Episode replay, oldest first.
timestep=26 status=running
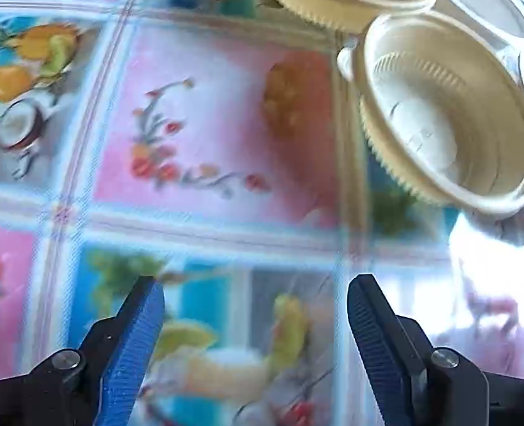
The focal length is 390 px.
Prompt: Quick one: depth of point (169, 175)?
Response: Approximately 189 mm

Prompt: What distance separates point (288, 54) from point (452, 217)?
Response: Approximately 147 mm

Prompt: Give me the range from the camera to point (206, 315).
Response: Approximately 170 mm

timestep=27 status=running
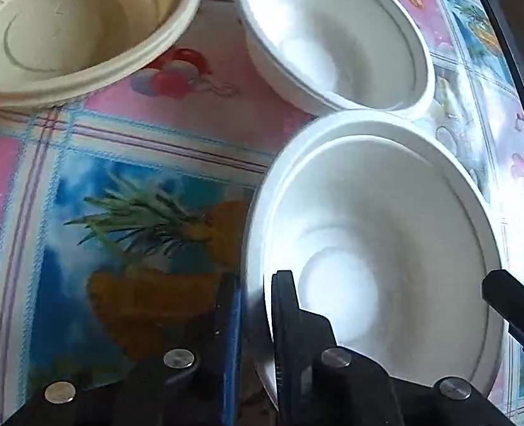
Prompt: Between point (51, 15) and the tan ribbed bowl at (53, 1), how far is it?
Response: Approximately 12 mm

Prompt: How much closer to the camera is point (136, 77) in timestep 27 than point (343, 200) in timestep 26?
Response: 28 mm

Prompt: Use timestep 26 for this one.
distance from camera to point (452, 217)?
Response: Approximately 223 mm

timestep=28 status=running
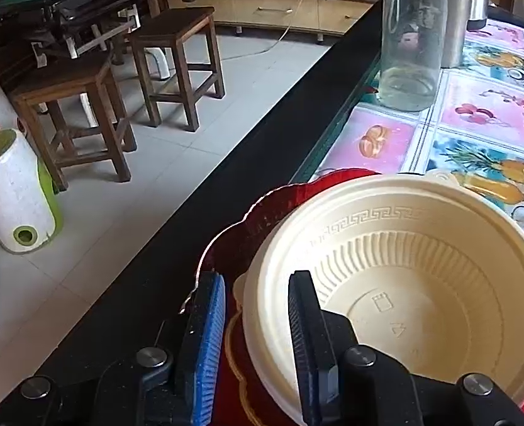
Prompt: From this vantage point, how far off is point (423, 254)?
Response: Approximately 198 mm

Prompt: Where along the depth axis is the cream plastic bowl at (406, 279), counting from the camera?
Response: Approximately 196 mm

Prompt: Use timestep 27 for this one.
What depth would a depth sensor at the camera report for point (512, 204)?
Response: Approximately 261 mm

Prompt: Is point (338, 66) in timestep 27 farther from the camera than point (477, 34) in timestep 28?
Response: No

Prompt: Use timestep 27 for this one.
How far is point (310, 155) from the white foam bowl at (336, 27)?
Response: Approximately 137 mm

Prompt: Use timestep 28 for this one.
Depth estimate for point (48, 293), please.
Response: Approximately 1110 mm

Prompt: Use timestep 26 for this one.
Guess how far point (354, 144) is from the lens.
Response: Approximately 222 mm

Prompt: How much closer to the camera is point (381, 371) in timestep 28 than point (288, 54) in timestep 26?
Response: 157 mm

